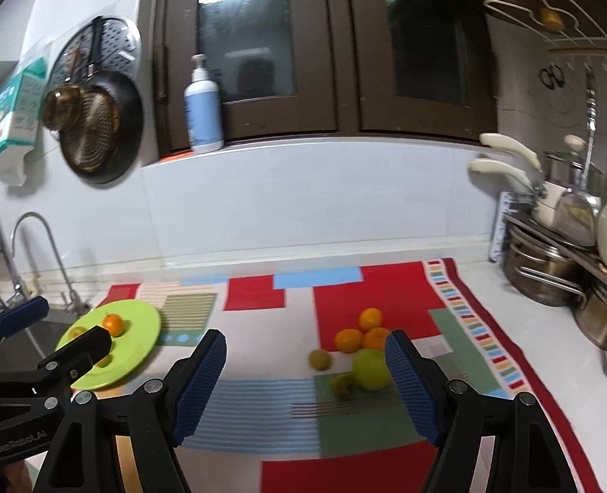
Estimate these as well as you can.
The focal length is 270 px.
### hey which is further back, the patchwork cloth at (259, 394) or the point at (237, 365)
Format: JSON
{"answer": "point at (237, 365)"}

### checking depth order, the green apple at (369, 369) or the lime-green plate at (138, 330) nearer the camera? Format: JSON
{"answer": "green apple"}

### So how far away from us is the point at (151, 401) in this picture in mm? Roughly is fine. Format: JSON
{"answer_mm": 61}

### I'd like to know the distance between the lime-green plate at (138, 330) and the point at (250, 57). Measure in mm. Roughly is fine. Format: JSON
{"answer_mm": 538}

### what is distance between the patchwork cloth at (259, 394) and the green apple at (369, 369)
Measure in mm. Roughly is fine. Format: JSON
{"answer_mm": 129}

